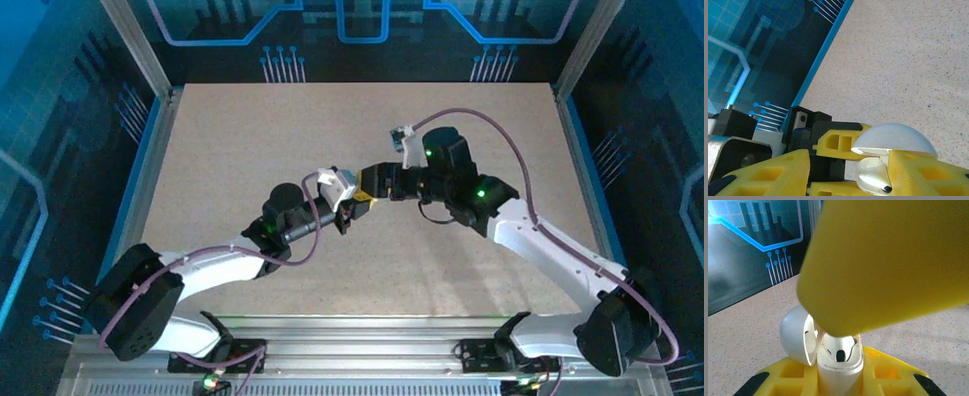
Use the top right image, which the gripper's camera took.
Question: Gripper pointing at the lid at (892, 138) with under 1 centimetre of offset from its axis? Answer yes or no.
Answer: No.

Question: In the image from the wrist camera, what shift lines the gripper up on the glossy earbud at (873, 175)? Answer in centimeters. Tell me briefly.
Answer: The move is 1.5 centimetres right and 1.4 centimetres down.

